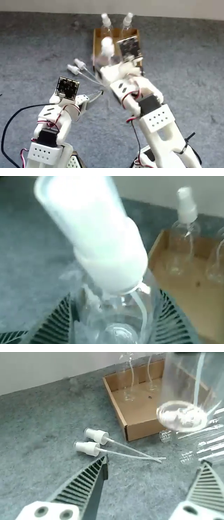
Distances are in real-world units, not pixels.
Going straight from pixel <180, 329> to pixel <171, 279> covers 10.0 in.
Going straight from pixel <17, 299> to pixel <155, 305> covers 12.1 in.
Going straight from pixel <0, 313> to pixel <147, 314> covers 12.3 in.
The range from the camera to pixel <171, 279> is 13.2 in.
Measured from the camera, the farther of pixel <17, 299> and pixel <180, 329> is pixel <17, 299>.
Between pixel <0, 313> and pixel <155, 305>, the more distant from the lens is pixel <0, 313>.
